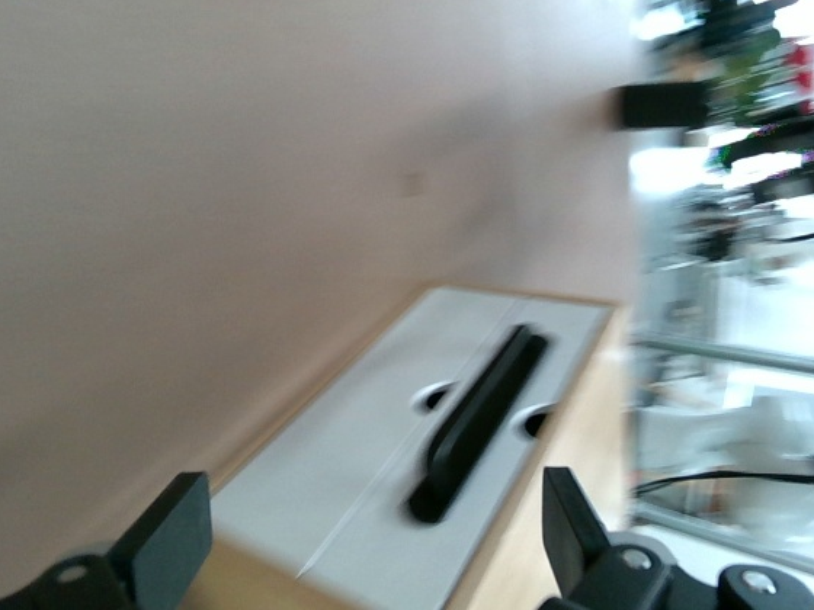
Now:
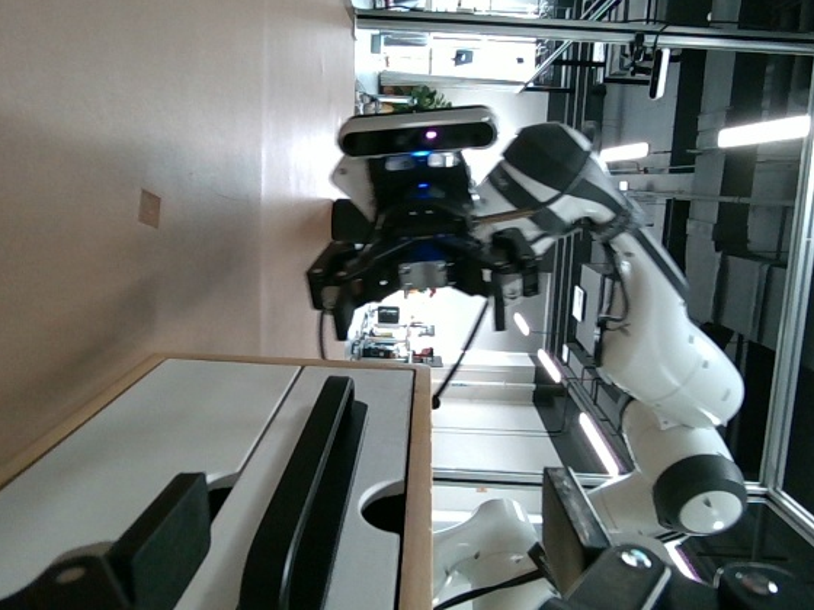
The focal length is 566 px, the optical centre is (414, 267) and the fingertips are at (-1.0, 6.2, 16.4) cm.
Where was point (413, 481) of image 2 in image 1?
[562, 406]
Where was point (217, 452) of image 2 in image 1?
[443, 366]
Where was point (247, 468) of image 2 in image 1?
[457, 379]
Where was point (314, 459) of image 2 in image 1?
[485, 386]
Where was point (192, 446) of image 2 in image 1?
[431, 359]
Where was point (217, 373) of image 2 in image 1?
[460, 303]
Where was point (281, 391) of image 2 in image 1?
[495, 320]
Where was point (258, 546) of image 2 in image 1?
[438, 435]
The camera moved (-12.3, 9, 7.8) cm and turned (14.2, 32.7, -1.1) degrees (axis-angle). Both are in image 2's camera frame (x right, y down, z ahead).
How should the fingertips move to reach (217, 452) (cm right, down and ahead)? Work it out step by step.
Match in image 1: (443, 366)
Lens distortion: small
With the camera's turn undone = (443, 366) rotated by (-14.2, -32.7, 1.1) degrees = (70, 551)
Shift in x = 70 − 217 = -147 px
Pixels from centre = 70 − 414 = -344 px
Depth = (focal length × move right − pixels from centre × move ahead) / shift = (566 × (-12.3) − (-344) × 7.8) / (-147) = (-6961.8 − (-2683.2)) / (-147) = -4278.6 / (-147) = 29.1 cm
Right of the camera = (x − centre x) × depth / focal length = (217 − 414) × 29.1 / 566 = -10.1 cm
Down from the camera = (y − centre y) × depth / focal length = (452 − 267) × 29.1 / 566 = 9.5 cm
From the fingertips = (right, down, depth) − fingertips = (-10.1, 9.5, 29.1) − (-1.0, 6.2, 16.4) = (-9.1, 3.3, 12.7) cm
Would closing now pinch that exact spot? no
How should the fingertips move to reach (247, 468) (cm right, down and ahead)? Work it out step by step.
Match in image 1: (457, 379)
Lens distortion: small
With the camera's turn undone = (457, 379) rotated by (-14.2, -32.7, 1.1) degrees = (89, 566)
Shift in x = 89 − 247 = -158 px
Pixels from centre = 89 − 414 = -325 px
Depth = (focal length × move right − pixels from centre × move ahead) / shift = (566 × (-12.3) − (-325) × 7.8) / (-158) = (-6961.8 − (-2535)) / (-158) = -4426.8 / (-158) = 28.0 cm
Right of the camera = (x − centre x) × depth / focal length = (247 − 414) × 28.0 / 566 = -8.3 cm
Down from the camera = (y − centre y) × depth / focal length = (468 − 267) × 28.0 / 566 = 9.9 cm
From the fingertips = (right, down, depth) − fingertips = (-8.3, 9.9, 28.0) − (-1.0, 6.2, 16.4) = (-7.3, 3.7, 11.6) cm
Would closing now pinch that exact spot? no
